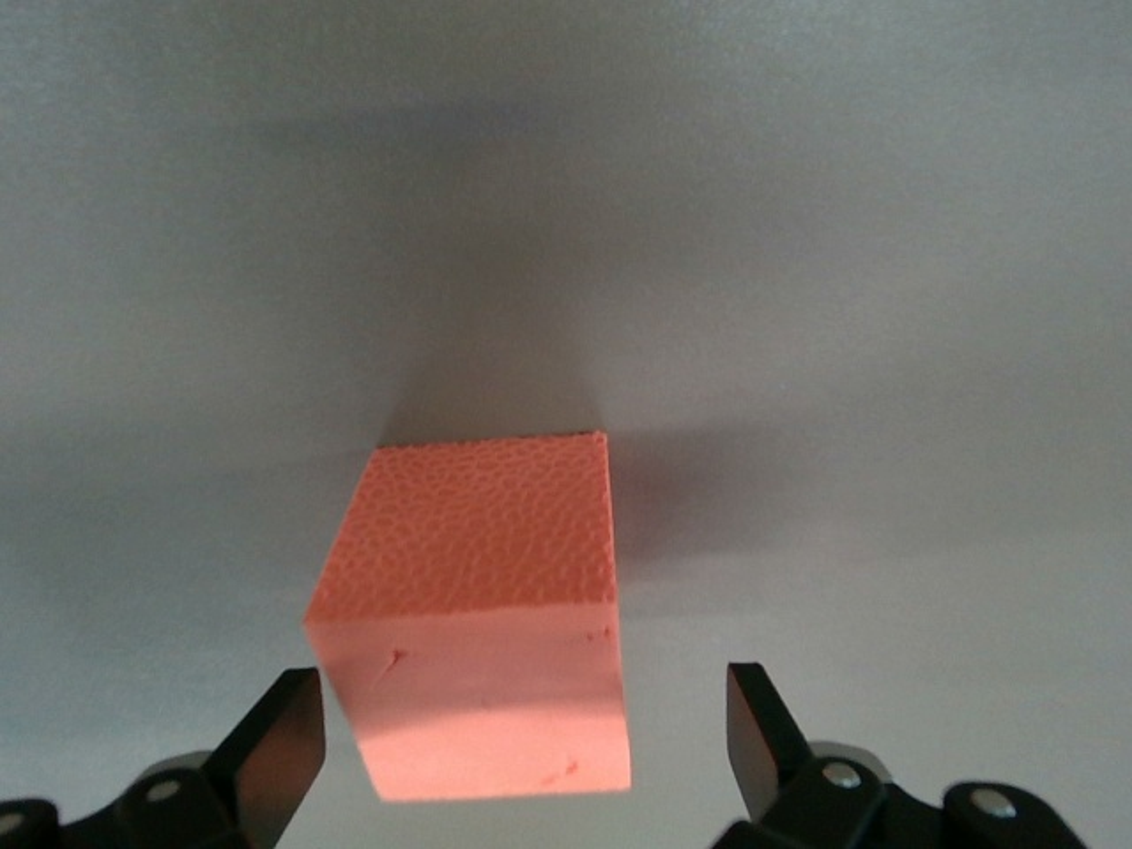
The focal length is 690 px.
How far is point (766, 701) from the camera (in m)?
0.13
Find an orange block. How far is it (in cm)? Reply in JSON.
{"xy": [476, 584], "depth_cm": 13.3}
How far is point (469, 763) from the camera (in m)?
0.15
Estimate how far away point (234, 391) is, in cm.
17.2
